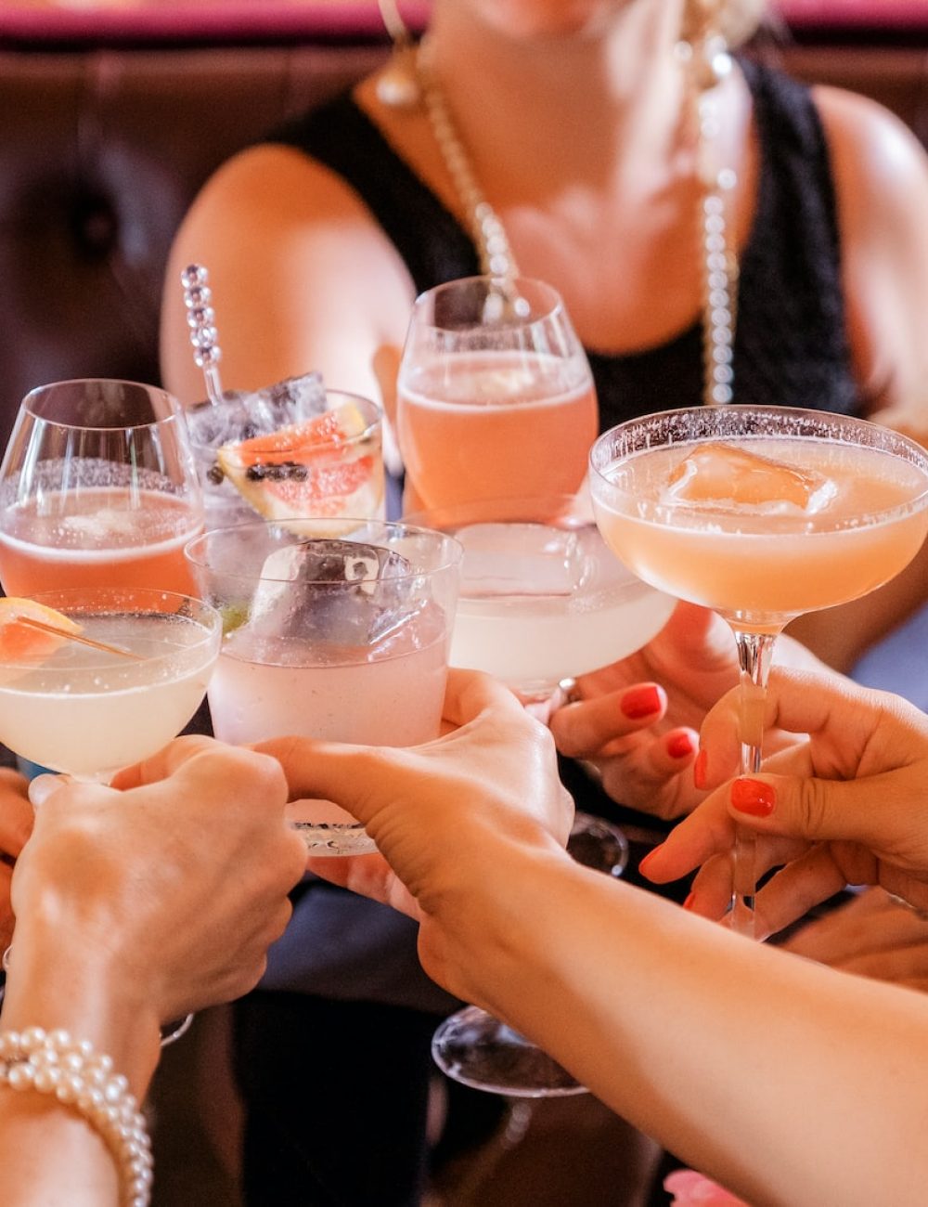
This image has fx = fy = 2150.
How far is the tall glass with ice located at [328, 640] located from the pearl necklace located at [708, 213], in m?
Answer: 0.614 m
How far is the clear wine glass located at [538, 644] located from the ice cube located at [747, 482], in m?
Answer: 0.106 m
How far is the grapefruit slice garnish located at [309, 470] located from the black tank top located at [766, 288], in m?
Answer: 0.526 m
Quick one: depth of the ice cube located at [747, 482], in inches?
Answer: 24.6 in
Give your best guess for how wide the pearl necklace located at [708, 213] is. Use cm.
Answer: 19.1 cm
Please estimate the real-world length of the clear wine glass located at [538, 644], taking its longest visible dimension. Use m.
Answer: 0.198 m
